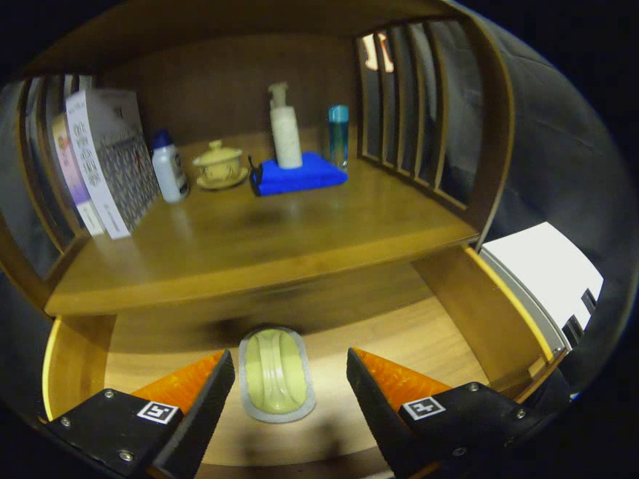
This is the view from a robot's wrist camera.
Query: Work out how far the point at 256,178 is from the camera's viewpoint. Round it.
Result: 14 in.
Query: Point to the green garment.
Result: I don't see any green garment in this image.
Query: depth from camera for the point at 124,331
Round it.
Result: 9 in.
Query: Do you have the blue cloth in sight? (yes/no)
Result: Yes.
